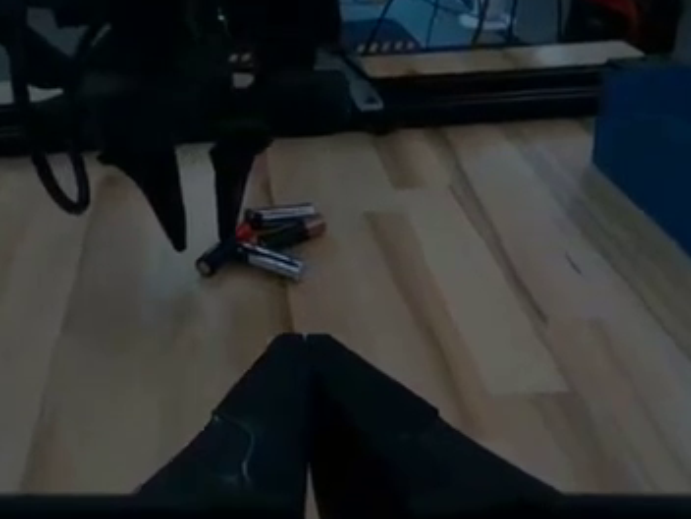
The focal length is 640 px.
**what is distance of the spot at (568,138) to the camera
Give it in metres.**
0.575

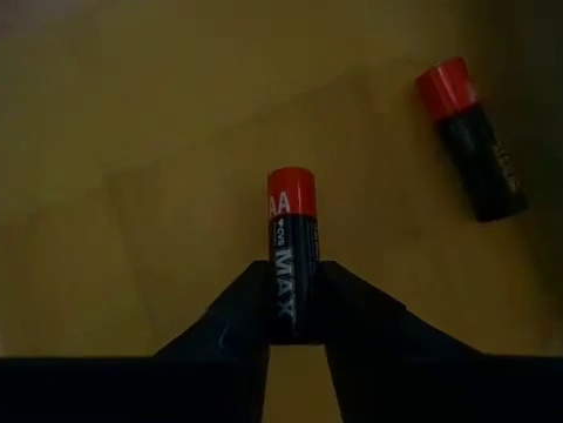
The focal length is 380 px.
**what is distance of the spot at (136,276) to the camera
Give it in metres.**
0.118

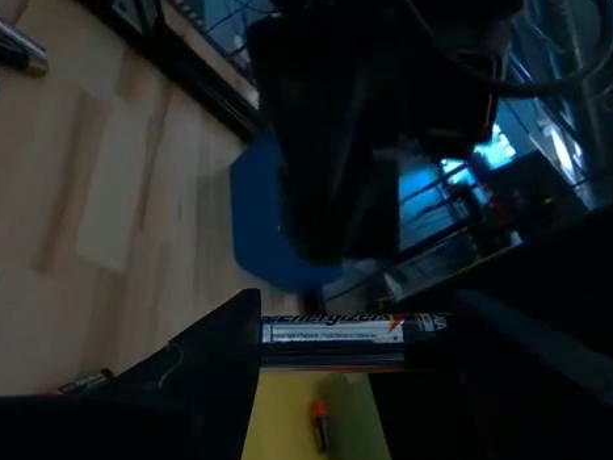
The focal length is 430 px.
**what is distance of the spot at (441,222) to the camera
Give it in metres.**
3.218

